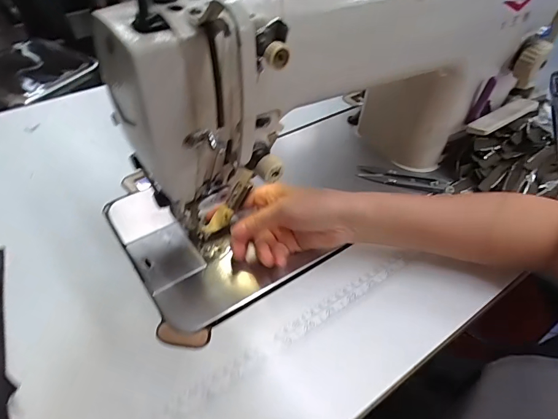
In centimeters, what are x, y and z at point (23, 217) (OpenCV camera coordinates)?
(-26.4, 0.9, 39.3)

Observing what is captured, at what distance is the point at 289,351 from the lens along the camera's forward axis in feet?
1.070

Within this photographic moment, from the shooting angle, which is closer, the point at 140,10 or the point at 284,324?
the point at 140,10

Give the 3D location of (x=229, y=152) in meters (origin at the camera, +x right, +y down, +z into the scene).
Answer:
(-0.037, -0.042, 0.287)

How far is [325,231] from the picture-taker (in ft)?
1.167

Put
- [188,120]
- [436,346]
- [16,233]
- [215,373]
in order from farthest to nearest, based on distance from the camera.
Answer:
[16,233]
[436,346]
[215,373]
[188,120]

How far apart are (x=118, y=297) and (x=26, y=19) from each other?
1.545 metres

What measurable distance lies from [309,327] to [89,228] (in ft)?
0.789

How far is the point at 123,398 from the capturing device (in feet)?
0.935

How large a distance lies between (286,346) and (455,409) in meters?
0.129

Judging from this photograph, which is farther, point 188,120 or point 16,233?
point 16,233

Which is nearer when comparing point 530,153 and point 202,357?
point 202,357

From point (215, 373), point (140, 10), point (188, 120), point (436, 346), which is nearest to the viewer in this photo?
point (140, 10)

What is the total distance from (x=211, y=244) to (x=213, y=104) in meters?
0.174

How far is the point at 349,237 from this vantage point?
0.362 m

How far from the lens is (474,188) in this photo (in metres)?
0.478

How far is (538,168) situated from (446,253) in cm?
19.1

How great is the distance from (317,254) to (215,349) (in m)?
0.132

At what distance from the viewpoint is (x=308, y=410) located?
297 millimetres

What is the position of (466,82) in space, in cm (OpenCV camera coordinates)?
(19.8, -13.5, 42.2)

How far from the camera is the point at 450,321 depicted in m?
0.358

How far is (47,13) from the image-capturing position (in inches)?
53.33

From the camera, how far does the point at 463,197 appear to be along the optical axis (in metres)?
0.363
